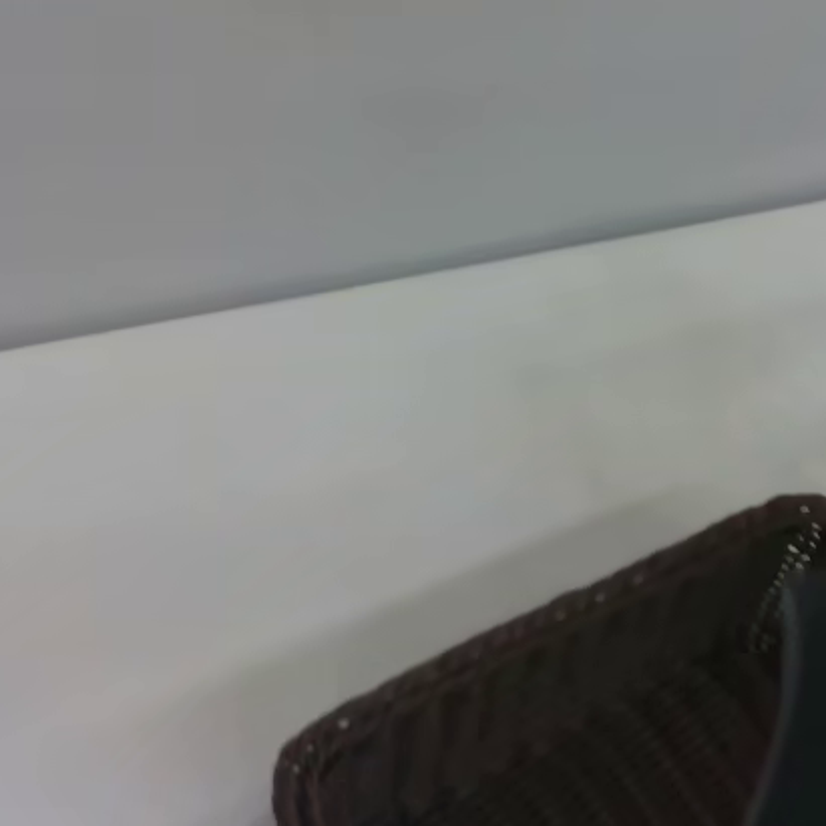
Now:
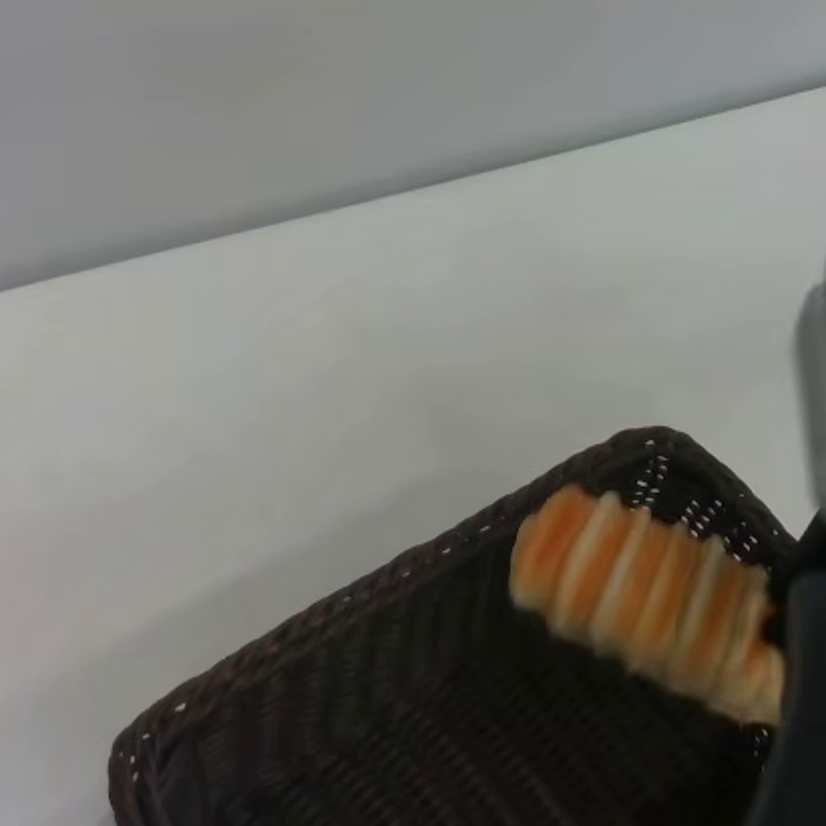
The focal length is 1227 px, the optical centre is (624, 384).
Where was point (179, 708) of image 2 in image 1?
[343, 725]
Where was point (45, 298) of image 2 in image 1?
[240, 324]
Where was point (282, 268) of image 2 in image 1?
[456, 311]
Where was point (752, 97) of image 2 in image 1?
out of view
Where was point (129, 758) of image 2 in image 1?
[294, 768]
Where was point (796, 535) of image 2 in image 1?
out of view
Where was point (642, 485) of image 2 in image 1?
[793, 551]
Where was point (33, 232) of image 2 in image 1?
[235, 261]
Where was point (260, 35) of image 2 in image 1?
[460, 91]
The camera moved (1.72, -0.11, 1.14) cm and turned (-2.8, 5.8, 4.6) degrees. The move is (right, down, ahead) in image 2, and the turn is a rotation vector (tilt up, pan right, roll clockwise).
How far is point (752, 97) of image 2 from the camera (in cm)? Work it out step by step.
Match in image 1: out of view, so can't triangulate
Depth by eye ≈ 97.1 cm
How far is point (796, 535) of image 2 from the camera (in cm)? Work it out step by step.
Match in image 1: out of view, so can't triangulate
Depth by eye ≈ 70.8 cm
